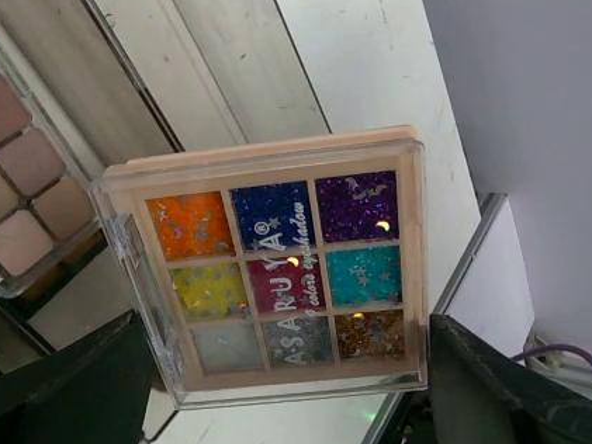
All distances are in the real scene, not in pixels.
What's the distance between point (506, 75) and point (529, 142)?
Estimated: 78 millimetres.
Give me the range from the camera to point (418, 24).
Approximately 436 millimetres.
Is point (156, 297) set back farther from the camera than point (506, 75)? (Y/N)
N
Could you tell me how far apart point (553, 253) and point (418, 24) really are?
Somewhere around 341 millimetres.
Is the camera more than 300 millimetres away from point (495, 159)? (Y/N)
Y
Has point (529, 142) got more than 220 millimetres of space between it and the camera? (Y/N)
Y
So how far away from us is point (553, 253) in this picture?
Roughly 632 millimetres.
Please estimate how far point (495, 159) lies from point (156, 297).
I'd say 512 millimetres.
